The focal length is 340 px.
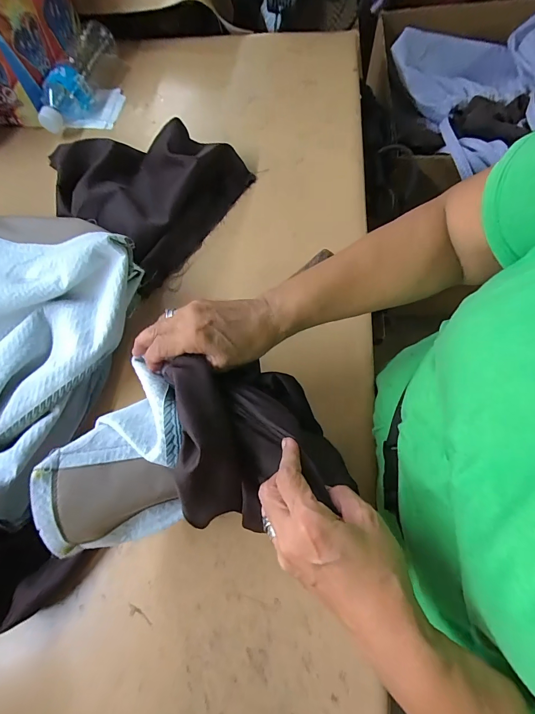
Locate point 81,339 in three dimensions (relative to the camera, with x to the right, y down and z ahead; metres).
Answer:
(-0.188, -0.018, 0.347)

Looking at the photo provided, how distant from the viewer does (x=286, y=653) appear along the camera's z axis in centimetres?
30.4

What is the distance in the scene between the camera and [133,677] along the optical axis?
0.299 meters

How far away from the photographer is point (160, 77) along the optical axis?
23.82 inches

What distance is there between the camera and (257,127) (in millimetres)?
516

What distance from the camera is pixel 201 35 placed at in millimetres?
614

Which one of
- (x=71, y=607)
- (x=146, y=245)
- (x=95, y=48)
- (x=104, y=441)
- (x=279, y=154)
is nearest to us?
(x=104, y=441)

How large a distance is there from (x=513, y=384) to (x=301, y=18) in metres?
0.817

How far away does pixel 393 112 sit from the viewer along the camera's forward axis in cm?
67.3

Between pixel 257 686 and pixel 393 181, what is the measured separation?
695mm

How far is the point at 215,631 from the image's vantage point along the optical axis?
1.023ft

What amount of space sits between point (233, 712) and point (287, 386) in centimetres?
27.5

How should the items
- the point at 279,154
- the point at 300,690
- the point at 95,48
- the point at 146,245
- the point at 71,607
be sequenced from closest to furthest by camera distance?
the point at 300,690, the point at 71,607, the point at 146,245, the point at 279,154, the point at 95,48

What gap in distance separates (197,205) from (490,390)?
0.409 m

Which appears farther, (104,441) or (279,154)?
(279,154)

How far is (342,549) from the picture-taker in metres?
0.193

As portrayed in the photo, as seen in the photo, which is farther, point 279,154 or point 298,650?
point 279,154

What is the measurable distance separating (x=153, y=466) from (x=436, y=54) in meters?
0.978

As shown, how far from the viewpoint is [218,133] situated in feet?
1.700

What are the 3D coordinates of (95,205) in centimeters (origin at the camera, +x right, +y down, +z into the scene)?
(-21.6, -18.9, 43.1)

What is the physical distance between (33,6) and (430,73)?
0.712 m

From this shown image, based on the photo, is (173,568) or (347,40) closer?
(173,568)

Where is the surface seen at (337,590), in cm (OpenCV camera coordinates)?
(3.9, 13.1, 19.3)
